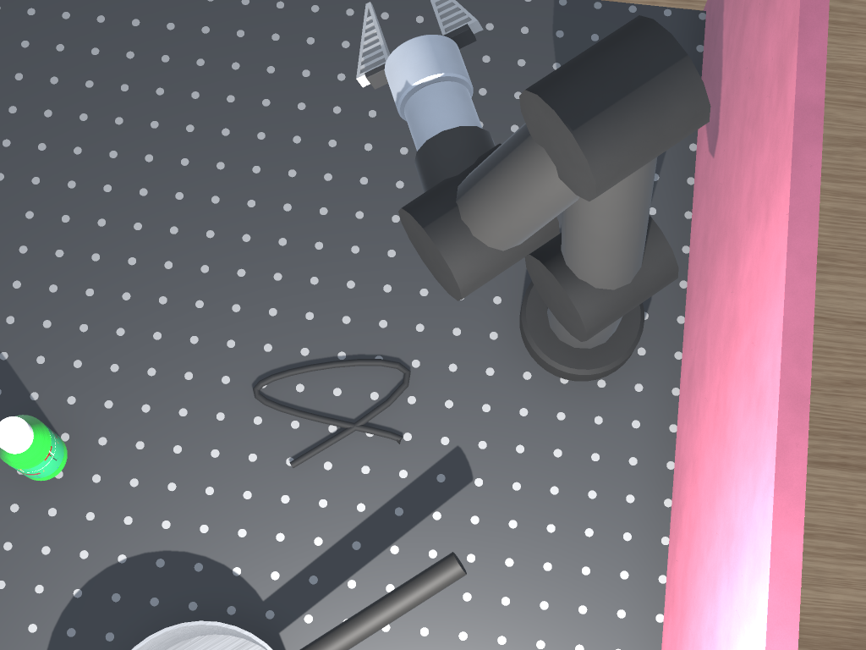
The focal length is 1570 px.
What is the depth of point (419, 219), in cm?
118.6
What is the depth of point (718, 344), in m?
1.263
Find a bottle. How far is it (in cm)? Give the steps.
Position in the image: (31, 448)
Edges: (15, 469), (45, 424)
Span in pixels = sqrt((45 - 15)^2 + (469 - 424)^2) = 54 px
Physical span: about 4.5 cm
Depth = focal length * physical span / span in pixels = 1570 * 4.5 / 54 = 130.8 cm
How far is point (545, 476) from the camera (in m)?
1.433
